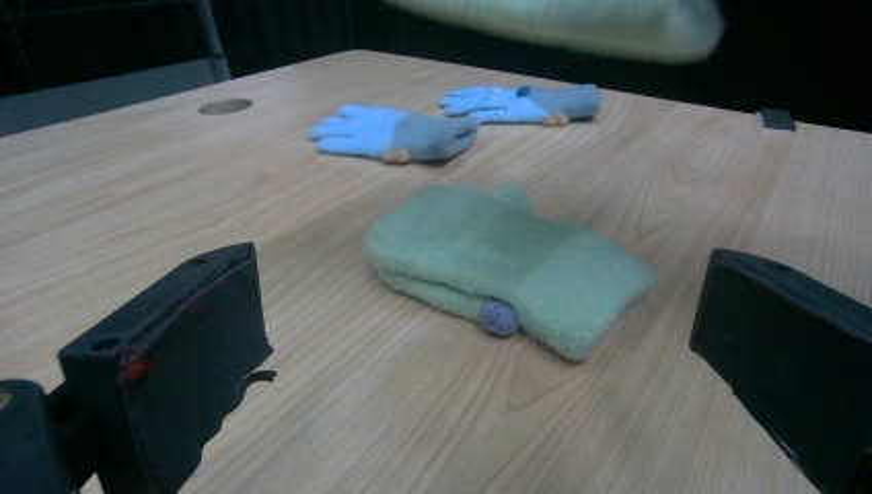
Prompt: When the blue glove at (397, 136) is moved to the plain green mitten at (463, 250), is the motion up or down in the image?
Response: down

Prompt: Is the blue glove a place that the plain green mitten reaches by moving closer to the camera or farther from the camera?
Response: farther

